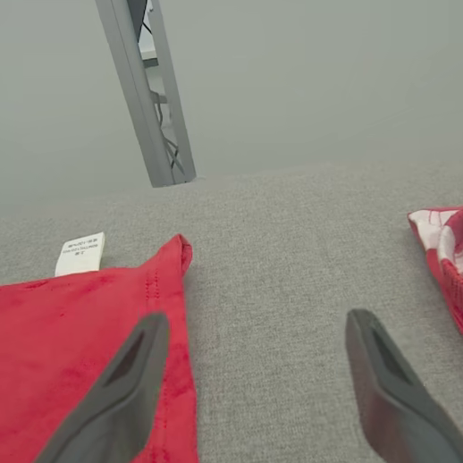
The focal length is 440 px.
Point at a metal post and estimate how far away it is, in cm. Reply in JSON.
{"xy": [137, 63], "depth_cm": 58.4}
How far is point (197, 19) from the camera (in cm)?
56.0
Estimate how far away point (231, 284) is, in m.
0.240
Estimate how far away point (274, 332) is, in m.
0.207
